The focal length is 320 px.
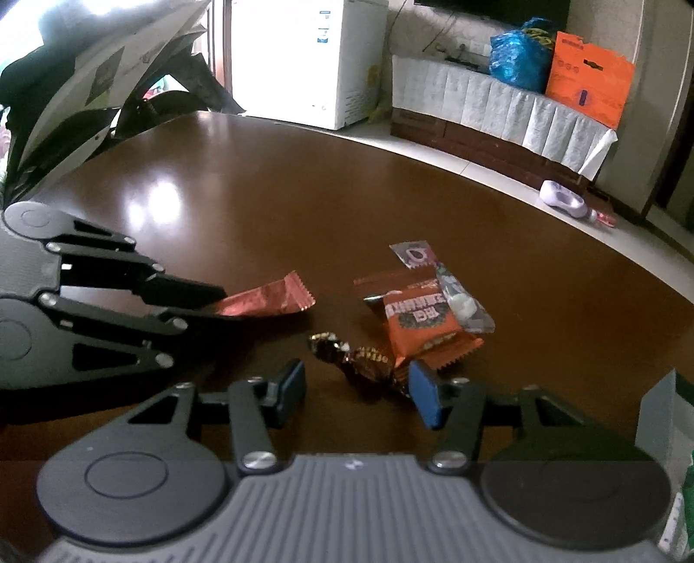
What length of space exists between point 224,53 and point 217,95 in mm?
1116

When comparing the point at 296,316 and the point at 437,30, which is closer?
the point at 296,316

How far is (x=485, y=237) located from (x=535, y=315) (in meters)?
0.09

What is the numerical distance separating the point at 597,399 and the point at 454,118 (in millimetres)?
1713

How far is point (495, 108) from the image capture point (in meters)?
1.34

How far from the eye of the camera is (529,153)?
1.40 m

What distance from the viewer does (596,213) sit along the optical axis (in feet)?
4.26

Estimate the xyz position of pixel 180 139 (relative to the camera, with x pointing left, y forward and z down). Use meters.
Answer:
(0.274, 0.424, -0.235)

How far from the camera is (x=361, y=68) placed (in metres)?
1.61

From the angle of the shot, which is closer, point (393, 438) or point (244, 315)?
point (393, 438)

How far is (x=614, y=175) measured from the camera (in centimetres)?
142.9

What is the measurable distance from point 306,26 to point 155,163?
1576mm

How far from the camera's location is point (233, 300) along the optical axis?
18.4 centimetres

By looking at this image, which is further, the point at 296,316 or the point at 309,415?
the point at 296,316

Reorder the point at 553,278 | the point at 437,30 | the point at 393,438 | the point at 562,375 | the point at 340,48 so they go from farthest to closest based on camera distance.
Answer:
the point at 437,30, the point at 340,48, the point at 553,278, the point at 562,375, the point at 393,438

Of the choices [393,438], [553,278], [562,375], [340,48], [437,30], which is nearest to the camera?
[393,438]

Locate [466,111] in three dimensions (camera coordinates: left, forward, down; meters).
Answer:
(-0.601, 1.448, -0.922)

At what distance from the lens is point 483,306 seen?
21.7cm

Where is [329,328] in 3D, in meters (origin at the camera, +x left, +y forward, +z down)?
(0.014, 0.196, 0.025)

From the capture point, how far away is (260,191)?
0.31m

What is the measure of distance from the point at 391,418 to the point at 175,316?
0.12 m

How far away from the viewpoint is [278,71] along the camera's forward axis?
160.0 centimetres

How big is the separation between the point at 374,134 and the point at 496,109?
748mm
